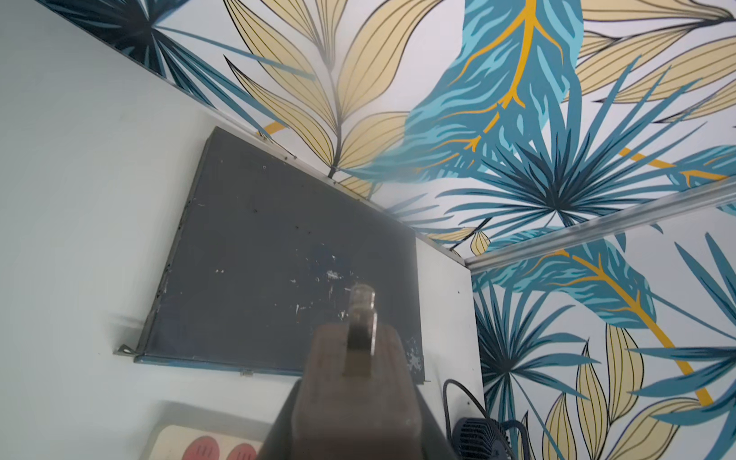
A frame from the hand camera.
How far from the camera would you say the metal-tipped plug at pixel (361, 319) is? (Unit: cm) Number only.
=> 8.1
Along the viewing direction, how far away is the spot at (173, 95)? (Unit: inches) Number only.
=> 16.8
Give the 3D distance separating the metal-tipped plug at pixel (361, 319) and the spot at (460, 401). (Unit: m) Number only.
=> 0.715
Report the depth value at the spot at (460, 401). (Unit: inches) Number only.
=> 27.0
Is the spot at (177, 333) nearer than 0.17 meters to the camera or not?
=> no
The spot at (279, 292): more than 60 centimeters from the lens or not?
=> no
